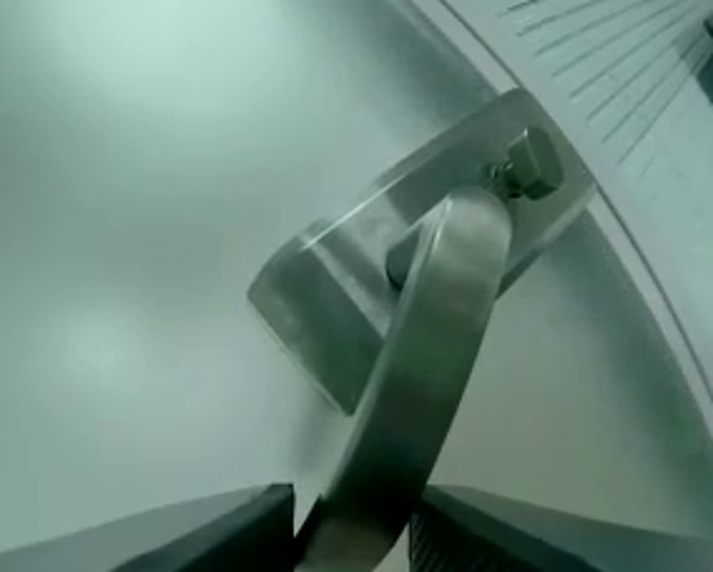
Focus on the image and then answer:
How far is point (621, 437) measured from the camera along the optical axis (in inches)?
9.36

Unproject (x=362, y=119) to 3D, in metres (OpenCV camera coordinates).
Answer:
(0.004, -0.099, 0.216)

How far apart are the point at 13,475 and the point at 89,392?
0.058 m

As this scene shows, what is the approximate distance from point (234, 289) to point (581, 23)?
1.284 ft

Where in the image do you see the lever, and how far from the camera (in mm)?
[418, 347], 78 mm

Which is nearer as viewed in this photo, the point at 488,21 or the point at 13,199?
the point at 13,199

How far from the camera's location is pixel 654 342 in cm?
24.7

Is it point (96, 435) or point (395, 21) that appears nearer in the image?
point (96, 435)

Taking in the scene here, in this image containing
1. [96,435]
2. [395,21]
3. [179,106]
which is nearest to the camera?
[96,435]

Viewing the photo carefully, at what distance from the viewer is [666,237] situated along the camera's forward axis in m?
0.277

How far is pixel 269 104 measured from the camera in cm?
19.9

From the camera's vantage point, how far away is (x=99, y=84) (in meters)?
0.170

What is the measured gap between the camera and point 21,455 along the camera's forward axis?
0.427 feet

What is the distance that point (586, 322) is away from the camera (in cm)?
23.8

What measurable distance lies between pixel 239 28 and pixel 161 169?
0.345ft

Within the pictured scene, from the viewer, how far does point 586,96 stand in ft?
0.887

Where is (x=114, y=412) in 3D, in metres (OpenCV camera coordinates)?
(-0.111, 0.057, 0.149)

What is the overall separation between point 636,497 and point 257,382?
12.01 inches
